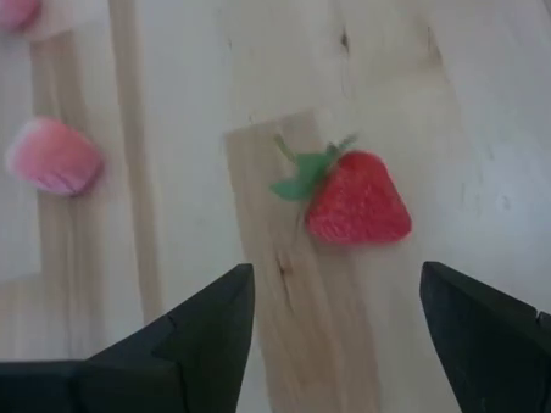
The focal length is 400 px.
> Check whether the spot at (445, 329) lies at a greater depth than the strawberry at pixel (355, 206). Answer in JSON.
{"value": false}
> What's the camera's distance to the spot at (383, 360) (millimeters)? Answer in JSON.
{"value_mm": 130}
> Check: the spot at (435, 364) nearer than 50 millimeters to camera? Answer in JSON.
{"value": false}
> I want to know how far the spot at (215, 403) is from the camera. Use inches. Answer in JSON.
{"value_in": 2.9}
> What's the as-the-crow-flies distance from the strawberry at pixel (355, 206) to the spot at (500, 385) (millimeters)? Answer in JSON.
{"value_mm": 61}
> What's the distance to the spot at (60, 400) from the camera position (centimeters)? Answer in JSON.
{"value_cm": 3.7}
